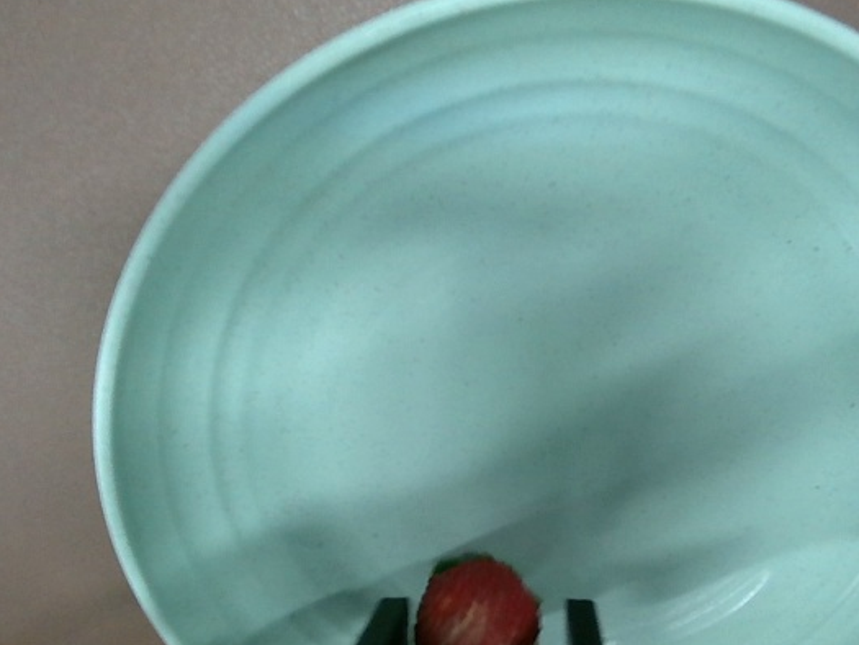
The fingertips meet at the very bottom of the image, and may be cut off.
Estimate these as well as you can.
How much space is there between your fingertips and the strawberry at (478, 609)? The gap is 2.7 centimetres.
